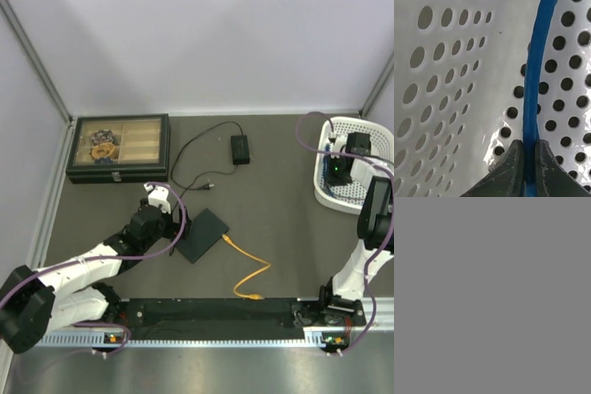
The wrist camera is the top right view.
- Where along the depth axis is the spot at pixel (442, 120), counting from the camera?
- Its depth is about 12.9 cm.
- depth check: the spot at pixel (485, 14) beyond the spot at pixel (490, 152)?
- No.
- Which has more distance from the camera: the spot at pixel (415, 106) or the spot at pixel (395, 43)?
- The spot at pixel (415, 106) is deeper.
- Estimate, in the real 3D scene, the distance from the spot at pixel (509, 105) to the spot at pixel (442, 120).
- Looks like 4.2 cm.
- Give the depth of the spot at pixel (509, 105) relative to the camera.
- It's 15.9 cm away.
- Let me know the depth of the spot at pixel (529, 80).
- Depth: 12.9 cm.
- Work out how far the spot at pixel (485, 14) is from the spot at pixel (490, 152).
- Somewhere around 7.6 cm.
